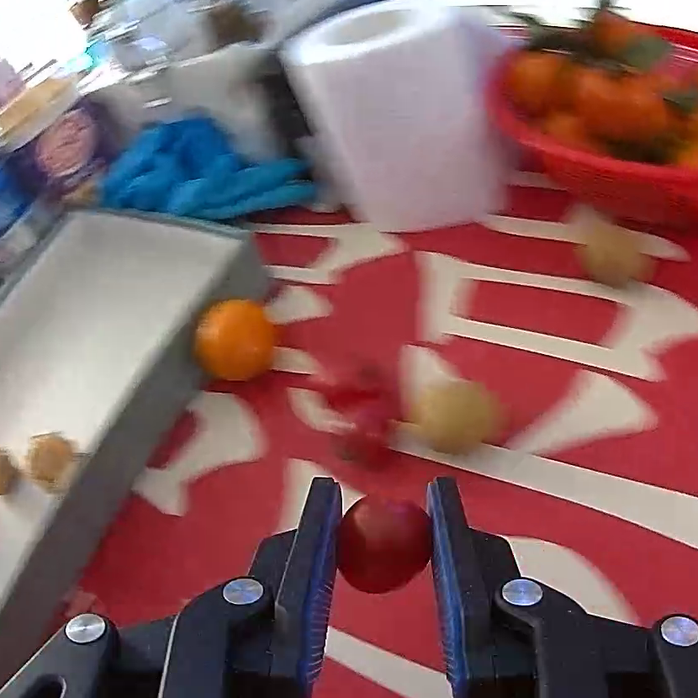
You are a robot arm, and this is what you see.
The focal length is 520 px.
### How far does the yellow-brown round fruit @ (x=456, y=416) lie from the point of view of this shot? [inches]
6.6 in

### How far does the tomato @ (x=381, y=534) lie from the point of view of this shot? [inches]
4.0 in

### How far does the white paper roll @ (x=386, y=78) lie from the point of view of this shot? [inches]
7.5 in

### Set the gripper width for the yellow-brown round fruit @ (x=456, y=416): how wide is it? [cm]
2.9 cm

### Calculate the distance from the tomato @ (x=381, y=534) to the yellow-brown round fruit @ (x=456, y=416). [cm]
7.2 cm

